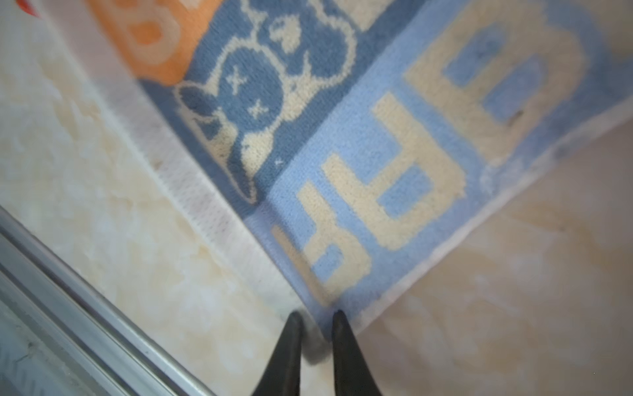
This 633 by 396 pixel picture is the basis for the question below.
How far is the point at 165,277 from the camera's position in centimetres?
13.1

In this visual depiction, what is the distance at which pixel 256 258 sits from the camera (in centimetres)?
10.4

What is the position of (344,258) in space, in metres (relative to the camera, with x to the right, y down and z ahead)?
(0.013, 0.025, 0.096)

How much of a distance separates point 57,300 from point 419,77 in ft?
0.859

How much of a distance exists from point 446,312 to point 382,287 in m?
0.027

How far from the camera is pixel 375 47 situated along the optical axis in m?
0.080

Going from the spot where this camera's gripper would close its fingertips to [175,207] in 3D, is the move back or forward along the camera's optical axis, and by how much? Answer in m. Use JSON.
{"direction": "forward", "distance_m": 0.028}

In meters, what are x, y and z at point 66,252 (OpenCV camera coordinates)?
(-0.173, 0.036, 0.154)

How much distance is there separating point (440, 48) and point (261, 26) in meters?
0.068

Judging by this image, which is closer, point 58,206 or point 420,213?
point 420,213

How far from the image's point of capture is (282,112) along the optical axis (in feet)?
0.300

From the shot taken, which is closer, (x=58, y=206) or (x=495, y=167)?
(x=495, y=167)

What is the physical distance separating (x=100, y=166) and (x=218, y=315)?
11.1 cm

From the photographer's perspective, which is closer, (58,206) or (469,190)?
(469,190)

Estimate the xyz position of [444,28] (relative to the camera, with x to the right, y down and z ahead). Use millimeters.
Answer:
(44, -53, 74)

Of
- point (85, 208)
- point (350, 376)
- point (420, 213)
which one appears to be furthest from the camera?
point (85, 208)

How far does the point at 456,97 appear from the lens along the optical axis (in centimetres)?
7.7

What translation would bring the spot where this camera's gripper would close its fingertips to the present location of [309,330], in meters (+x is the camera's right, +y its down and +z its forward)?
(-0.001, 0.006, 0.006)

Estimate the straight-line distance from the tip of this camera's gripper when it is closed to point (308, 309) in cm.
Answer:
0.7

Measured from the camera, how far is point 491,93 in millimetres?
75

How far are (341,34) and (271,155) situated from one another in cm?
5.1

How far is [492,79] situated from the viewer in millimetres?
74

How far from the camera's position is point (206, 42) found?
0.095m

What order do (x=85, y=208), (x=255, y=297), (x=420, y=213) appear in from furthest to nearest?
(x=85, y=208)
(x=255, y=297)
(x=420, y=213)

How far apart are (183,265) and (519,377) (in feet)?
0.532

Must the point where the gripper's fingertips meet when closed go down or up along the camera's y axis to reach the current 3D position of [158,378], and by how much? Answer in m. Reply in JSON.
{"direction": "down", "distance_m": 0.057}

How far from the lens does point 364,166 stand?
88mm
